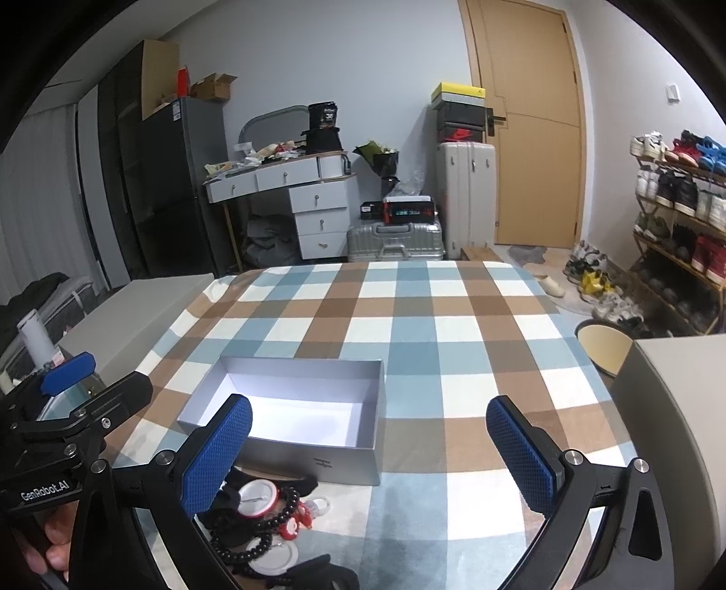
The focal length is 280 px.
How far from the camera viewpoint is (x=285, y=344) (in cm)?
39.2

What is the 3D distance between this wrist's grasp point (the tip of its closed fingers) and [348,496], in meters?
0.14

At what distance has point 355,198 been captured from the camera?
65.43 inches

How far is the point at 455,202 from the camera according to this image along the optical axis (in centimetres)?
134.6

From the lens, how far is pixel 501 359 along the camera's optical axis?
32.2cm

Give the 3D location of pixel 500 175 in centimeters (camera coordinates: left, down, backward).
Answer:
(-91.3, -99.1, -165.6)

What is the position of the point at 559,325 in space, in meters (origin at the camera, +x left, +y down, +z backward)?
(-0.291, 0.015, -0.364)

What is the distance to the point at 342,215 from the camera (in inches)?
60.26

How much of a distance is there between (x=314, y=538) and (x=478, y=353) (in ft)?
0.92

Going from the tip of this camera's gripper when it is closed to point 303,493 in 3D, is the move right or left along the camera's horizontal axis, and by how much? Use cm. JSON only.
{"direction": "left", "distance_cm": 5.9}

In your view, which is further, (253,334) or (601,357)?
(601,357)

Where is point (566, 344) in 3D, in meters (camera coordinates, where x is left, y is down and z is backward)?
(-0.276, 0.040, -0.325)

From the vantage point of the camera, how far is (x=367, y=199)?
5.993 feet

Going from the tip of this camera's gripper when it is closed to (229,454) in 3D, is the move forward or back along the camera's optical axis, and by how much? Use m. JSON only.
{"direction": "back", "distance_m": 0.048}

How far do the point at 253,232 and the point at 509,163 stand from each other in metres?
1.88

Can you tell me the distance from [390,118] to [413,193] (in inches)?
25.52

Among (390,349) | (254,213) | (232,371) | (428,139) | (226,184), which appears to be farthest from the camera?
(254,213)

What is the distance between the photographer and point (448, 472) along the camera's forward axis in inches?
8.29

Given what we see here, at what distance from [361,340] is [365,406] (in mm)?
121

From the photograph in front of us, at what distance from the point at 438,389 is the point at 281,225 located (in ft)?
5.96

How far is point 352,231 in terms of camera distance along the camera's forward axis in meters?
1.33

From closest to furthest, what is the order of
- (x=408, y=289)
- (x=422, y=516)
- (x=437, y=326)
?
(x=422, y=516) < (x=437, y=326) < (x=408, y=289)

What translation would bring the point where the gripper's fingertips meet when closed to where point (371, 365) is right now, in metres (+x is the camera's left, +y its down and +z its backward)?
(0.001, 0.010, -0.130)

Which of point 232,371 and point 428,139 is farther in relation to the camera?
point 428,139

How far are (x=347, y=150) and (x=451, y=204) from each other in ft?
2.88

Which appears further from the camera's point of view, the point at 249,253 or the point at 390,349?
the point at 249,253

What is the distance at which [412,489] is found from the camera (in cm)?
20.1
